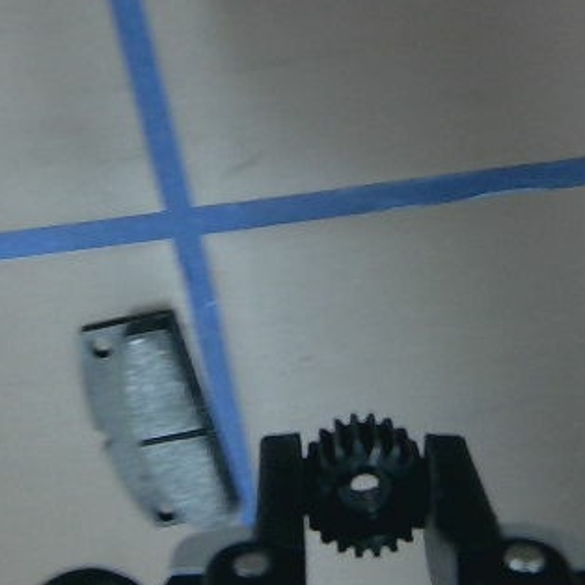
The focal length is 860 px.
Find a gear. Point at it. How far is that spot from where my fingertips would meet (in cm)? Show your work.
Where the fingertips would meet: at (362, 488), depth ≈ 16.0 cm
Gear: at (367, 474), depth ≈ 14.4 cm
Ahead = object depth − fingertip depth = 14.4 − 16.0 = -1.6 cm
Right of the fingertips ≈ 0.0 cm
Down from the fingertips ≈ -0.8 cm
Total distance = √(ahead² + right² + down²) = √((-1.6)² + 0.0² + (-0.8)²) = 1.8 cm
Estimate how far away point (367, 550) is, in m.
0.144
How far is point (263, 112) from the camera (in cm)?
27.7
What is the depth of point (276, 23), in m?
0.267
